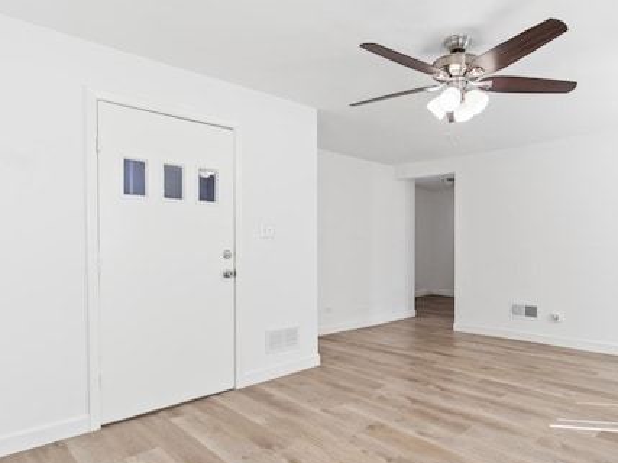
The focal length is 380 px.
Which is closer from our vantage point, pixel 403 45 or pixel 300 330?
pixel 403 45

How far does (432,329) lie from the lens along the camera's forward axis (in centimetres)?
525

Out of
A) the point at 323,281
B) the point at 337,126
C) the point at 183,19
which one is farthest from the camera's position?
the point at 323,281

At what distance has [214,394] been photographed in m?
3.13

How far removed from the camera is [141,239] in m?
2.90

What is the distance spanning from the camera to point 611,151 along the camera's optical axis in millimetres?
3809

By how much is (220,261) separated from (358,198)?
9.66 ft

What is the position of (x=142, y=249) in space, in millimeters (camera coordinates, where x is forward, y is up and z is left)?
(2902, -143, 1127)

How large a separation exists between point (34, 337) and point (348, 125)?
3.22m

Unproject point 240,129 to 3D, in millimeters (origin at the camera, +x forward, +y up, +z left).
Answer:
(3400, 834, 527)

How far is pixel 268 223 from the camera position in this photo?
3.52 meters

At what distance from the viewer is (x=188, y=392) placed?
3.01m

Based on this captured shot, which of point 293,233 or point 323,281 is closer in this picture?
point 293,233

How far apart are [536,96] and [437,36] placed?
133 cm

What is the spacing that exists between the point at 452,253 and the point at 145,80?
704cm

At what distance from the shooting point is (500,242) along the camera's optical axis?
477cm

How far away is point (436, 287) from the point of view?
8.44 m

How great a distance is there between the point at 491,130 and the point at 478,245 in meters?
1.64

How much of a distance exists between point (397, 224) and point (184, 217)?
3905 millimetres

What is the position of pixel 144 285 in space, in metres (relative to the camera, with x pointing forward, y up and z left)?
(2.89, -0.40, 1.12)

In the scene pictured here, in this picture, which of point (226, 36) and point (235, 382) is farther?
point (235, 382)

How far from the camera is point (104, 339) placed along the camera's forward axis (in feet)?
8.95

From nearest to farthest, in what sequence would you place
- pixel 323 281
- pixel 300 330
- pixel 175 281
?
pixel 175 281 < pixel 300 330 < pixel 323 281
